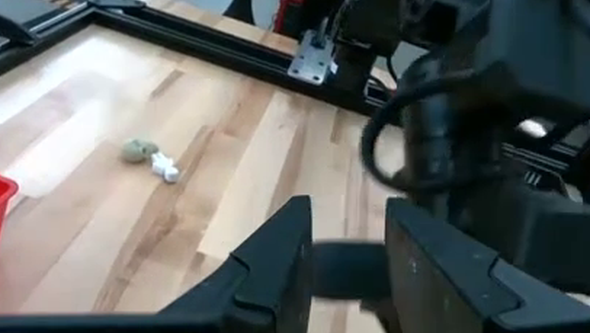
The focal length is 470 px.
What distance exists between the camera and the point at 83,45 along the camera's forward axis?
59.3cm

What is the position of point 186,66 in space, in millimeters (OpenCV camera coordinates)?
(-144, -134, 622)

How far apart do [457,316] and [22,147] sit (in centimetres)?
44.8

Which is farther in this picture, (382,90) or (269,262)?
(382,90)

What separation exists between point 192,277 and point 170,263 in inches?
0.81

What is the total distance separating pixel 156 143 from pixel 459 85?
0.350 m

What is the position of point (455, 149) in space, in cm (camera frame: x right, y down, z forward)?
(8.1, -0.9, 23.6)

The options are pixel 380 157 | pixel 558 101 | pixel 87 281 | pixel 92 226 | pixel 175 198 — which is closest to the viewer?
pixel 558 101

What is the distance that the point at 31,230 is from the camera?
1.189 ft

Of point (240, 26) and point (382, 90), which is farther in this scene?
point (240, 26)

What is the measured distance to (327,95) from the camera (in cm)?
64.7

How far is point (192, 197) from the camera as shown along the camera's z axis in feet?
1.435

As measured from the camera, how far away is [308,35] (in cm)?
75.2

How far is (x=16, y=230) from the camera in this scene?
0.359 metres

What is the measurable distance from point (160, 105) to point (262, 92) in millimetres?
144

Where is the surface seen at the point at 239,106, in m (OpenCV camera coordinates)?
(-0.069, -0.074, 0.580)

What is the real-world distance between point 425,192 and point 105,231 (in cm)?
26.0

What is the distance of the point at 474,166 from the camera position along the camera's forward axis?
0.231 metres

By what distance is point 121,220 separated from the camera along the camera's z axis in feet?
1.292

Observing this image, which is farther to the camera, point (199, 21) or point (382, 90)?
point (199, 21)

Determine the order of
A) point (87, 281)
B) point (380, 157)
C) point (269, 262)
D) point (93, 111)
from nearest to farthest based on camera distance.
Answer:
point (269, 262) < point (87, 281) < point (93, 111) < point (380, 157)

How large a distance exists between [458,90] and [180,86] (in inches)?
16.96

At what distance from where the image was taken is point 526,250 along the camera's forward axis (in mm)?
194
